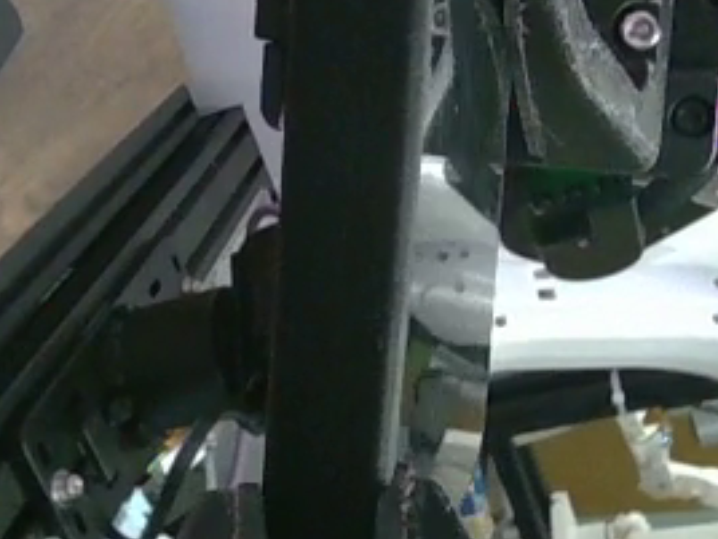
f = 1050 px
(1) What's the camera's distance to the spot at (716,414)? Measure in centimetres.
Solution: 82.4
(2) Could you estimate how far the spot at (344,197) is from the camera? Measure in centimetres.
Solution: 8.3
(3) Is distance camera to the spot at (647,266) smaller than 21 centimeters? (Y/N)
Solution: N
